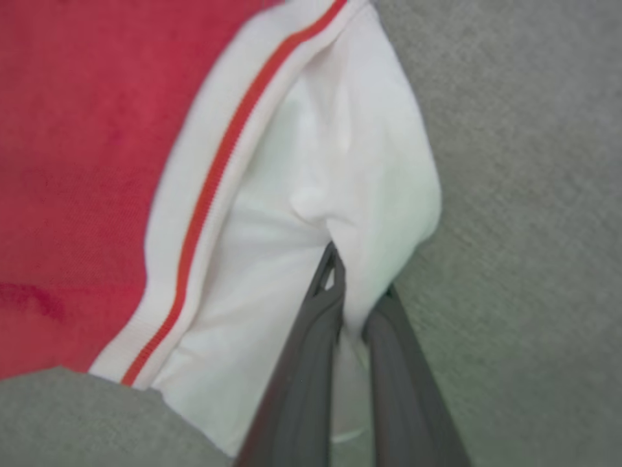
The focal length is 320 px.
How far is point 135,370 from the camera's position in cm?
10.9

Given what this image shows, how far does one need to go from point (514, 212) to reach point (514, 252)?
0.014 meters

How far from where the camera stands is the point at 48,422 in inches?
4.70

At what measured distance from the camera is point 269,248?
0.347ft

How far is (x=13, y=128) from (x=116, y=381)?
0.310ft

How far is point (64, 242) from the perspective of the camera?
113mm

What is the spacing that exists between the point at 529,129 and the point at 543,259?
0.047m

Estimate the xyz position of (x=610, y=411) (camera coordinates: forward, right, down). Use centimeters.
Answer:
(10.0, 10.9, 6.6)

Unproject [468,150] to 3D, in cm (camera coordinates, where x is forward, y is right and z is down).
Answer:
(10.4, 5.5, -2.9)

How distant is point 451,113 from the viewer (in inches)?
4.11

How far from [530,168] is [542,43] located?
0.048 m

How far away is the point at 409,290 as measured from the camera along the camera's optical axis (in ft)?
0.340

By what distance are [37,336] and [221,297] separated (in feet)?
0.209

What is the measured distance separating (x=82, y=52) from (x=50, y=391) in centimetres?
12.0

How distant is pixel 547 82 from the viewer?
0.104 m

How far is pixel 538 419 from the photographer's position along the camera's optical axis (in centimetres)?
10.2

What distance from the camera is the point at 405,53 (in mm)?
106

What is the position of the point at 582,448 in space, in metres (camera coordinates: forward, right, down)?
(0.101, 0.098, 0.079)
